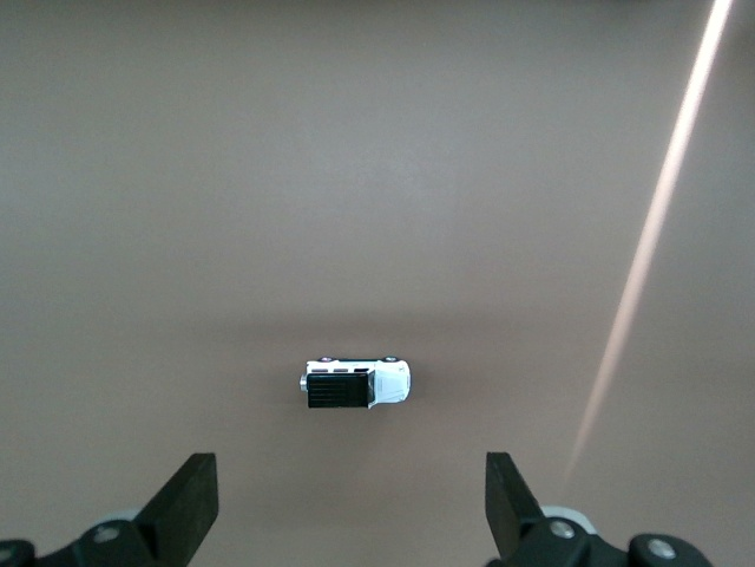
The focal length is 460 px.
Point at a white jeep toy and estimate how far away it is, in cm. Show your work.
Position in the image: (334, 383)
Endpoints: (300, 382), (409, 382)
Span in the image = 409 − 300 = 109 px
Actual span ≈ 13.1 cm
Distance = focal length × actual span ÷ span in the image = 460 × 13.1 ÷ 109 = 55.3 cm
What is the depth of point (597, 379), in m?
0.585
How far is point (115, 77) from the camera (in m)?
0.527
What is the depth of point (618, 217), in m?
0.559
